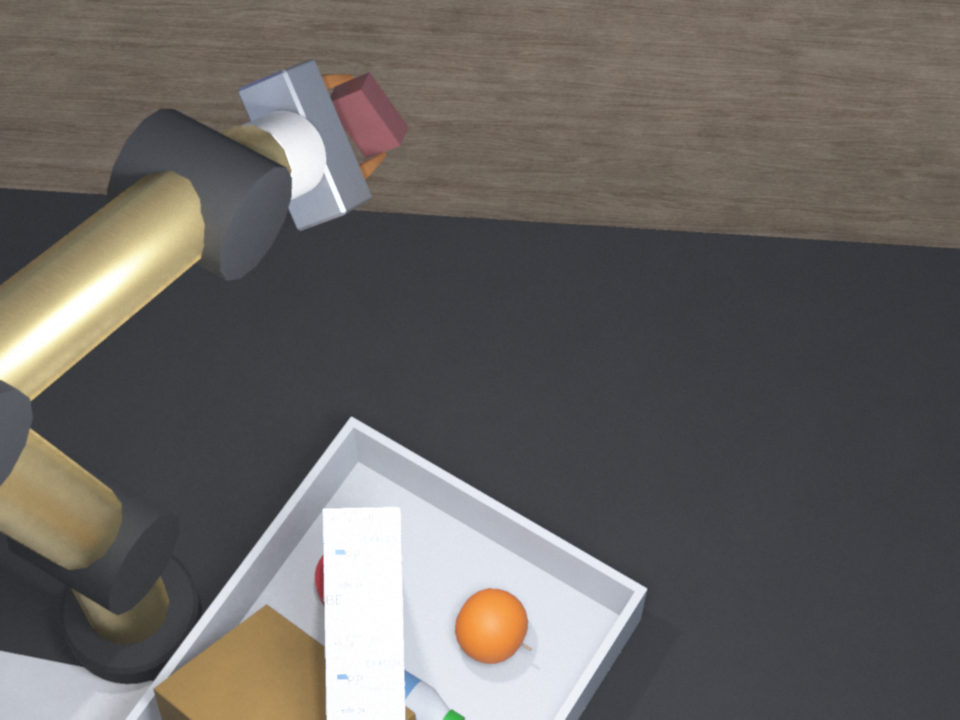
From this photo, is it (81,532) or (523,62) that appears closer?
(81,532)

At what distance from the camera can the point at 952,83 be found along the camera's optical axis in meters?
2.655

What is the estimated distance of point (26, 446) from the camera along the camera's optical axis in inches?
47.91

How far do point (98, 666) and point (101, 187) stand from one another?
1134 millimetres

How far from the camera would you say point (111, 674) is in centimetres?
157.6

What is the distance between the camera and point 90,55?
8.789ft

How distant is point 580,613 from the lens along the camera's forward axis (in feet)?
5.339

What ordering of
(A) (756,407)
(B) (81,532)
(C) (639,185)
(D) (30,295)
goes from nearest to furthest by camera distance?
(D) (30,295) < (B) (81,532) < (A) (756,407) < (C) (639,185)

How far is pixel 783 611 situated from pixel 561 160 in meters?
1.093

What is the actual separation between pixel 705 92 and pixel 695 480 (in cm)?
108.1

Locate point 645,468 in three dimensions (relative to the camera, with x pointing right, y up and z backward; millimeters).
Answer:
(151, -99, -1697)

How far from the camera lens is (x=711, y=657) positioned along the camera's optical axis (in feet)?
5.290

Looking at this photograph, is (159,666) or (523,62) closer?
(159,666)

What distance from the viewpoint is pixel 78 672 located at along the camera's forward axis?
160.5 cm

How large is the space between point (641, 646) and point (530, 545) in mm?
130

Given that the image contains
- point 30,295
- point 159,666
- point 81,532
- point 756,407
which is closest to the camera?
point 30,295

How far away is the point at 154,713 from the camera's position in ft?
5.056

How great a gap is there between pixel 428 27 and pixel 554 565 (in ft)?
4.185

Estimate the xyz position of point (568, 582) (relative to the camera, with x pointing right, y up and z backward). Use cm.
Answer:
(7.8, -19.5, -163.3)

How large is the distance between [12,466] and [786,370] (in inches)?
32.41

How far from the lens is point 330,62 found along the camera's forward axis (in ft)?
8.769

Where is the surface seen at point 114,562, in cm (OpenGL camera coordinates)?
(-27.5, -15.2, -140.2)
